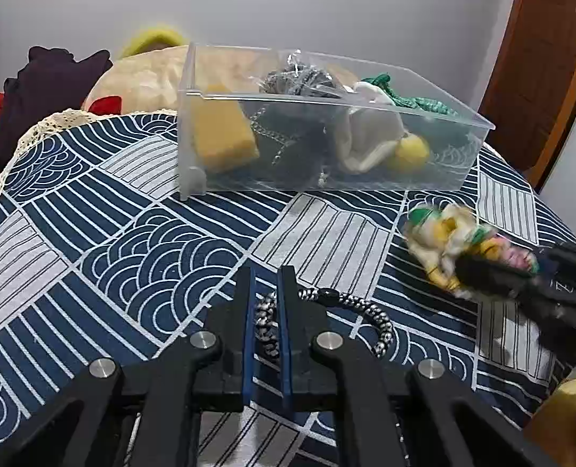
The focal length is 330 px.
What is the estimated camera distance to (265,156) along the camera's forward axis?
0.681 ft

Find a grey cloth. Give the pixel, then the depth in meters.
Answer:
(366, 140), 0.215 meters

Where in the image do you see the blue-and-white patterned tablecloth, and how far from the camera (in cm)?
(140, 244), 17.7 cm

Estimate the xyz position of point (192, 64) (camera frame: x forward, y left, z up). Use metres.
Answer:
(0.240, 0.080, 0.141)

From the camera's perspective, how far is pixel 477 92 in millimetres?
1956

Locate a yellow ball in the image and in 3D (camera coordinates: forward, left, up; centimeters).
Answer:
[411, 153], at (23.3, -9.5, 5.9)

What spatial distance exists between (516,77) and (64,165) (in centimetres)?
241.4

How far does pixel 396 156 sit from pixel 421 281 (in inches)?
3.79

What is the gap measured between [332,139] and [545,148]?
4.517ft

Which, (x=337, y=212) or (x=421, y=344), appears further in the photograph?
(x=337, y=212)

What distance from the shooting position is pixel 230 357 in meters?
0.08

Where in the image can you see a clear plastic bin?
(321,127)

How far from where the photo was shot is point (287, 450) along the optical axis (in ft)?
0.37

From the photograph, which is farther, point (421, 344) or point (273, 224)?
point (273, 224)

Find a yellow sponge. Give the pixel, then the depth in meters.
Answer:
[222,140], 0.191 meters

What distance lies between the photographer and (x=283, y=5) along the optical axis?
125.9 cm

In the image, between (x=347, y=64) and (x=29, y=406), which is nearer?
(x=29, y=406)

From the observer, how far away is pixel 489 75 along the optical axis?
1829 millimetres

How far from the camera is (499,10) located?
1.53m

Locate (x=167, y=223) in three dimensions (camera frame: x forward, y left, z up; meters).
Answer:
(0.194, 0.075, 0.005)

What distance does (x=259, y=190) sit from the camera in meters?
0.23

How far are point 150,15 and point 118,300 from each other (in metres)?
1.47

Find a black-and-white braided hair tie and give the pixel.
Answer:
(382, 320)
